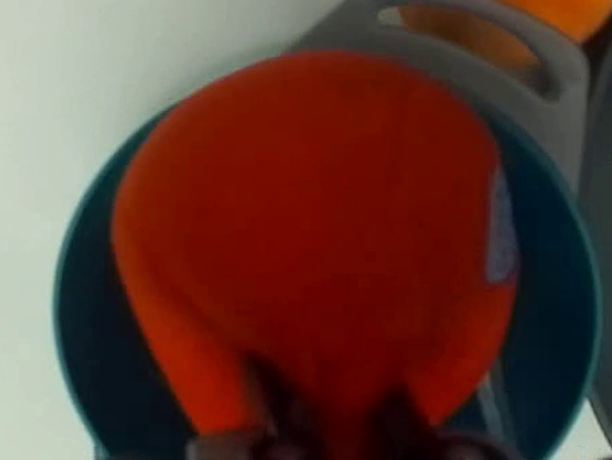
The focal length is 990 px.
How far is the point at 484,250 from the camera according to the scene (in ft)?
0.533

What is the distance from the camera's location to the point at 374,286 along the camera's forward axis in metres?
0.153

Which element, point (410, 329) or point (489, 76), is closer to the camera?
point (410, 329)

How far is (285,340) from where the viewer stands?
0.150 metres

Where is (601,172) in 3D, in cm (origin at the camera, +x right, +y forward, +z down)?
(7.3, 26.9, -1.4)

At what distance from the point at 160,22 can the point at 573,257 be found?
0.417ft

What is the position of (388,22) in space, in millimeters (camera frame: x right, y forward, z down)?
(16, 207, -41)

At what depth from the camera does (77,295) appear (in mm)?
218

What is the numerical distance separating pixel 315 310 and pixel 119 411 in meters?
0.095

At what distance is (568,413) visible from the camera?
0.719ft

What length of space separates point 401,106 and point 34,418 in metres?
0.192

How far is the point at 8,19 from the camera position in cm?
27.2

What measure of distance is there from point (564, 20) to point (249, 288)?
0.121 m

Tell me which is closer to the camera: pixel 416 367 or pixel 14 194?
pixel 416 367

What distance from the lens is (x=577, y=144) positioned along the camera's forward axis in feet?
0.672

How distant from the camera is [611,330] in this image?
0.276 m

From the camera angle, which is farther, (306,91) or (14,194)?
(14,194)

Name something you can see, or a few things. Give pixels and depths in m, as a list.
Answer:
- plushie (316,202): 0.157 m
